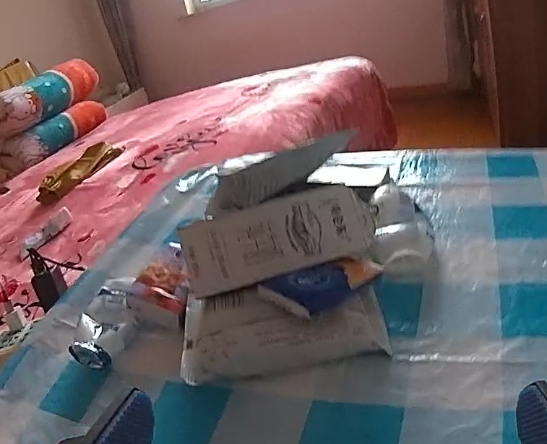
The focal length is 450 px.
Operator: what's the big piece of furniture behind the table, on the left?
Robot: A bed
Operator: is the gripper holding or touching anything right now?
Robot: No, the gripper is open and isn't holding or touching anything.
Operator: depth check: the flat white bag seen at [278, 336] beyond pixel [160, 9]?
Robot: Nope.
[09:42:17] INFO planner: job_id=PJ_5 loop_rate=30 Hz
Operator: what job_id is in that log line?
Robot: The job_id is PJ_5.
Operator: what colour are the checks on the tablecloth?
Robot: Blue and white
Operator: Pixel [345, 349] — depth? Roughly is fine.
Robot: 0.27 metres, roughly.
